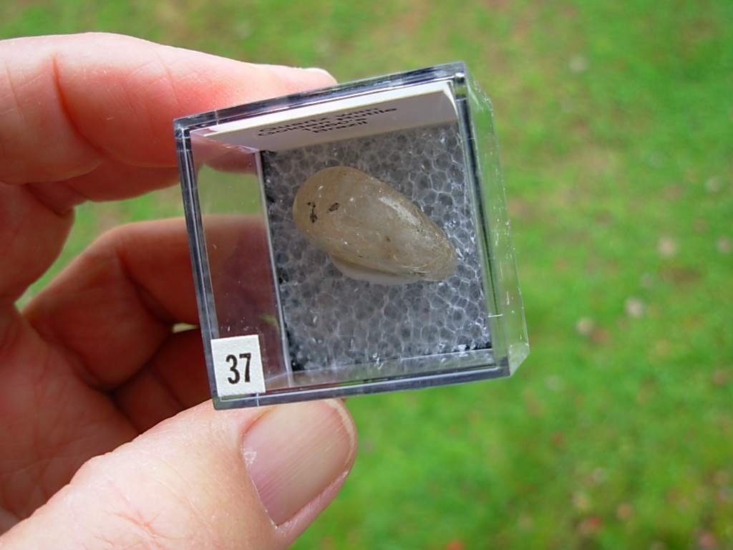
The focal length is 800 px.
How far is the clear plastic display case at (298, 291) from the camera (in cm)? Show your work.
Edges: (192, 269), (509, 219)
Actual size ≈ 4.1 cm
Size in the image = √((509 - 192)² + (269 - 219)²) = 321 px
Depth = focal length × actual size / size in the image = 800 × 4.1 / 321 = 10.2 cm
